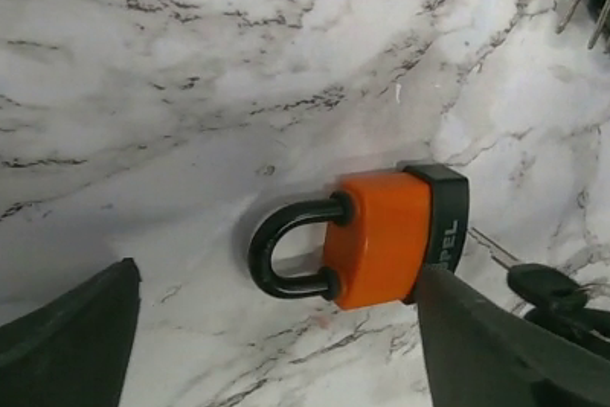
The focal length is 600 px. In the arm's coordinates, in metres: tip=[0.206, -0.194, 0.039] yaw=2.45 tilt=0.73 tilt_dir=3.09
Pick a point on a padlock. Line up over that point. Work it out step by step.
Padlock: at (397, 223)
Where the gripper would land: (223, 233)
Gap right in the image ≈ 0.047 m
Gap up in the image ≈ -0.002 m
Image right, in the arm's axes = (cos(yaw), sin(yaw)) = (cos(2.45), sin(2.45)) = (-0.770, 0.638)
Image up, in the arm's axes = (-sin(yaw), cos(yaw)) = (-0.638, -0.770)
Move = gap right × image right + gap up × image up = 0.047 × (-0.770, 0.638) + (-0.002) × (-0.638, -0.770) = (-0.035, 0.032) m
Goal = tip + move = (0.206, -0.194) + (-0.035, 0.032) = (0.171, -0.162) m
Length of the move = √((-0.035)² + 0.032²) = 0.047 m
Lined up before moving (within 0.02 m)? 0.047 ≥ 0.02, so no
